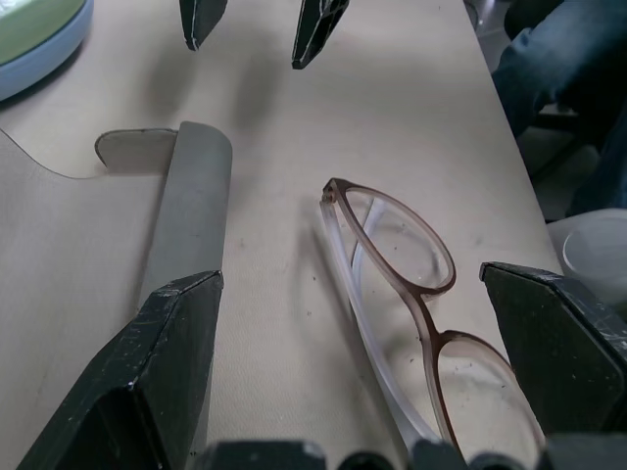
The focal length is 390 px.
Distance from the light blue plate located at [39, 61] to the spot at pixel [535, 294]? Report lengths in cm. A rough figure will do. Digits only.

24

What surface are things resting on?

They are resting on a plain, pale tabletop.

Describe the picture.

A pair of glasses lies on a pale table beside a grey folded item, with black gripper fingers around the view, part of a green and blue round item at the upper left, and someone's jeans visible at the upper right.

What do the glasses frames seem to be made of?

They seem to be made of translucent plastic.

